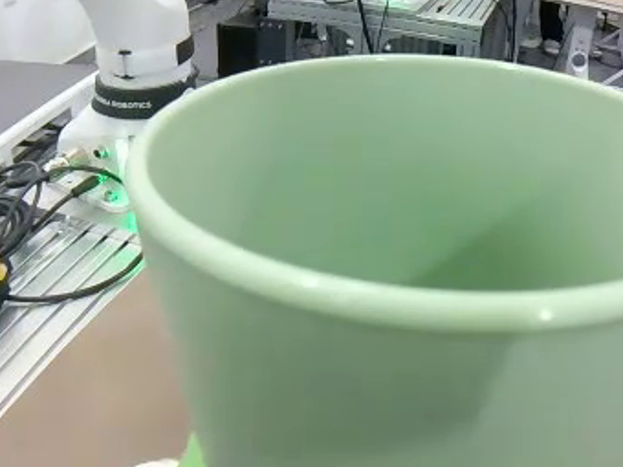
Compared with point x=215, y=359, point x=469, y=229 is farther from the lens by 5.4 centimeters.
